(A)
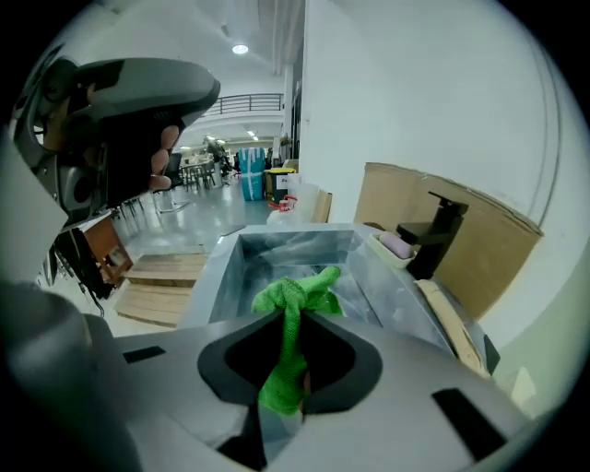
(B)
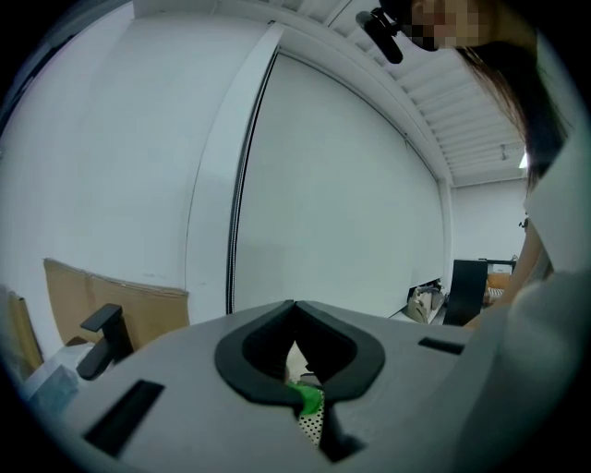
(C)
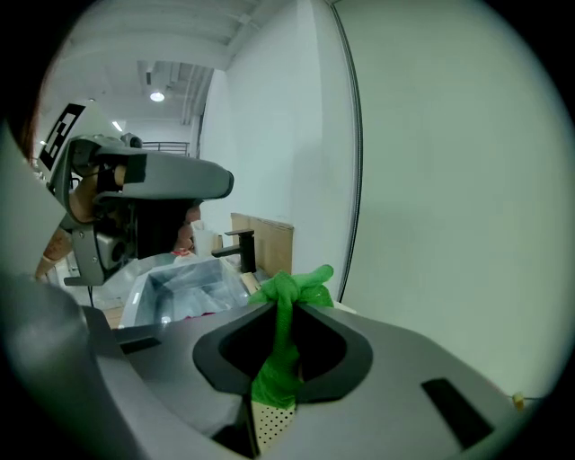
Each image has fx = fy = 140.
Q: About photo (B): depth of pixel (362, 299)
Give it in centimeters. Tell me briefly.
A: Close to 85.2cm.
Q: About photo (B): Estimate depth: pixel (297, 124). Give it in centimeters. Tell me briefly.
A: Roughly 66.0cm.
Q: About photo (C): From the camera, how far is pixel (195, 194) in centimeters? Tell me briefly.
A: About 8.3cm.
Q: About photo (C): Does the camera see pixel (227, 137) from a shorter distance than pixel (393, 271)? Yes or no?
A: no
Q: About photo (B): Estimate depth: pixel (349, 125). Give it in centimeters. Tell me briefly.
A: 85.6cm from the camera.
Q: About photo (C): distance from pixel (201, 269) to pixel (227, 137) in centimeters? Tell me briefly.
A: I'd say 98.2cm.
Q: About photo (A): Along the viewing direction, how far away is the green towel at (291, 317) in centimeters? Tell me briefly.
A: About 9.7cm.
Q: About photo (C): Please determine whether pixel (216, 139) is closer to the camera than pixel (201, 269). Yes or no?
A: no
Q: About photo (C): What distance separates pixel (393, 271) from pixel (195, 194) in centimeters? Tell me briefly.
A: approx 54.8cm
